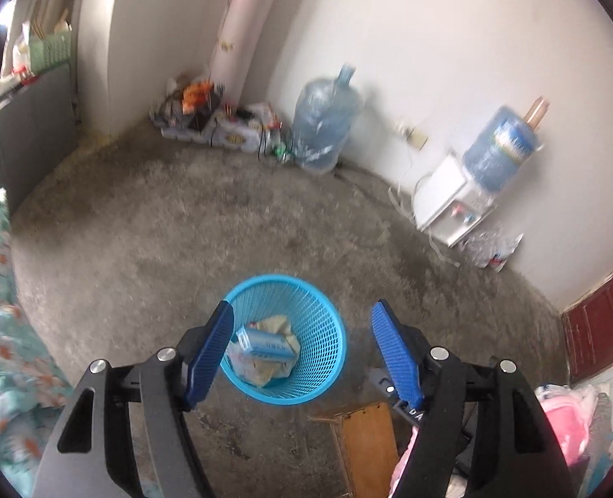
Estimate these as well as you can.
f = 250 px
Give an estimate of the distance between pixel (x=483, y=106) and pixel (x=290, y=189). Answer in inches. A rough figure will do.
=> My estimate is 41 in.
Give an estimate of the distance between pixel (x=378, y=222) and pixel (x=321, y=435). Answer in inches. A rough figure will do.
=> My estimate is 35 in.
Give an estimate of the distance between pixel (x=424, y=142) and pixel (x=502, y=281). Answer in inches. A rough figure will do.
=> My estimate is 41 in.
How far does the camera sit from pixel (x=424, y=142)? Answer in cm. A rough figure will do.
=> Depth: 111 cm.
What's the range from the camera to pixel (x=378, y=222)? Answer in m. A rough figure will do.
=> I'd say 1.10 m.
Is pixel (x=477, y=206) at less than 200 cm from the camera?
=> yes
